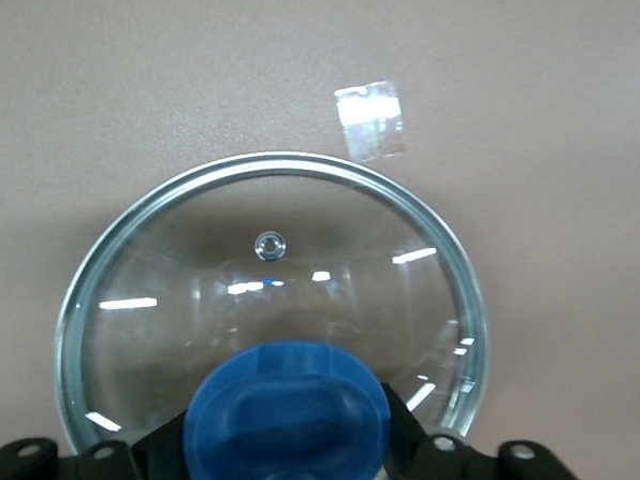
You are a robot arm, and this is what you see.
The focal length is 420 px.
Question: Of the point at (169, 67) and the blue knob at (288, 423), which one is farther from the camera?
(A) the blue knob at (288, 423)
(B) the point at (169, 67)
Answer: B

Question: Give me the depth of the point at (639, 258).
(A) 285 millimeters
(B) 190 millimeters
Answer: B

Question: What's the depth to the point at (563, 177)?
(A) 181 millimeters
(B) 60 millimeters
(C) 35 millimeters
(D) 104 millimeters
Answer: A

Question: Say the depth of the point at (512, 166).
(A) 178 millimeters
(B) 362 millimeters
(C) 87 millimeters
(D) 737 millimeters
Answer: A

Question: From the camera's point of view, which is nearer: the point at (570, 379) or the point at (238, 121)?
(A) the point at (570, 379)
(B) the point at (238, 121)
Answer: B

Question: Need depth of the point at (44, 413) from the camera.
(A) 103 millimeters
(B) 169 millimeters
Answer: B

